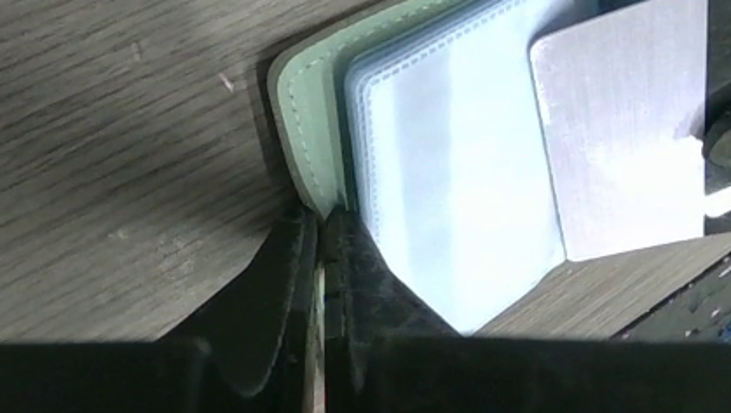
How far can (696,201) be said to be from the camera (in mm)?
194

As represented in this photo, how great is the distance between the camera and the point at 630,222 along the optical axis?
196 mm

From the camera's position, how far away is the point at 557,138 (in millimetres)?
169

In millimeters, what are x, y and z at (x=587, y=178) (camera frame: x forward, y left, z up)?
(182, -52, 7)

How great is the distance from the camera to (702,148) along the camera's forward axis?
17.9 centimetres

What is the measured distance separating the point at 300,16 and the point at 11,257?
61 millimetres

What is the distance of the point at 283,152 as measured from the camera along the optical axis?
0.138 m

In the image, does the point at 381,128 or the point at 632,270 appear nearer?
the point at 381,128

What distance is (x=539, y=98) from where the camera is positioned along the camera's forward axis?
15.8 centimetres

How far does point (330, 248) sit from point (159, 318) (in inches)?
1.76

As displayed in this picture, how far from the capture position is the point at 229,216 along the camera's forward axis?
0.461 ft

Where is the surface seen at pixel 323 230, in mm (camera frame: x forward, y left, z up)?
(134, 8, -4)

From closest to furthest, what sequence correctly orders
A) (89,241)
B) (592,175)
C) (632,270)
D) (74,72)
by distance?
(74,72) → (89,241) → (592,175) → (632,270)

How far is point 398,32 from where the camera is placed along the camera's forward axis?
0.432 ft

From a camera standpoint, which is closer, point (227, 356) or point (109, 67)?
point (227, 356)

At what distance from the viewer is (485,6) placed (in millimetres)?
136

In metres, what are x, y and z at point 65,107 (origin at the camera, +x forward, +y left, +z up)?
(0.108, 0.045, 0.015)

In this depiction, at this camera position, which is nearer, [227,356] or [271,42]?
[227,356]

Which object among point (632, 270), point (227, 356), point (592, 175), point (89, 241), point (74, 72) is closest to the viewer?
point (227, 356)

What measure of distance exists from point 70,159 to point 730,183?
0.507 feet

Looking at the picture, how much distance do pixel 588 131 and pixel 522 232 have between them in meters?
0.029

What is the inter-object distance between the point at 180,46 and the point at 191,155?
0.021 m
